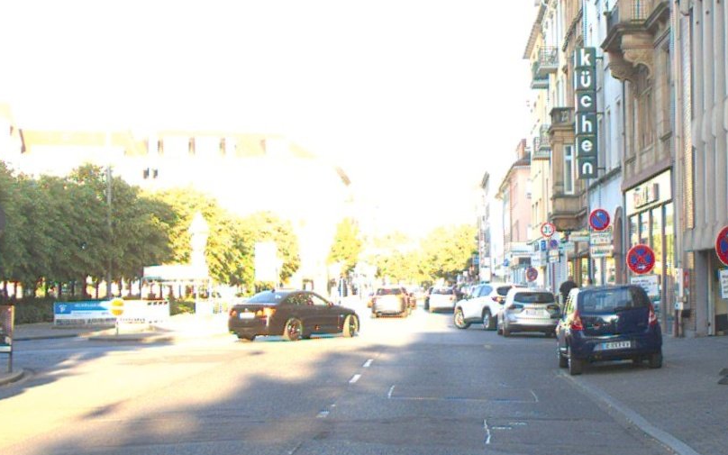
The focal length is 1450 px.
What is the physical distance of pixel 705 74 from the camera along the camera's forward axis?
34.8 m

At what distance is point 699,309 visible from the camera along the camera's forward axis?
36.4m

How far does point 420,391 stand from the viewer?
21.2m

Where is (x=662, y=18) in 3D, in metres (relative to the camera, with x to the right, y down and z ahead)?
(8.34, -5.55, 40.30)

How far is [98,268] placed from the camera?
79.7 meters

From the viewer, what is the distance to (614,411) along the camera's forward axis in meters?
18.6

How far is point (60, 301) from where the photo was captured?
7852cm

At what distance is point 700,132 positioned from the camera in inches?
1388

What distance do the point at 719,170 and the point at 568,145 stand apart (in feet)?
110

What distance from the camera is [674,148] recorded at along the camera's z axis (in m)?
38.6

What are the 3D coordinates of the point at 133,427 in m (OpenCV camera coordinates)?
(-2.65, 2.21, 16.98)

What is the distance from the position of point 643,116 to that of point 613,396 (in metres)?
25.9

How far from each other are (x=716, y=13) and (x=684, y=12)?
4089 millimetres

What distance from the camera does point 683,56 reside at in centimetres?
3807

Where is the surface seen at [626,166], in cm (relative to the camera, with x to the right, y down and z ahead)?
(895, -201, 4920)

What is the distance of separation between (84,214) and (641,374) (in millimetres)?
57940
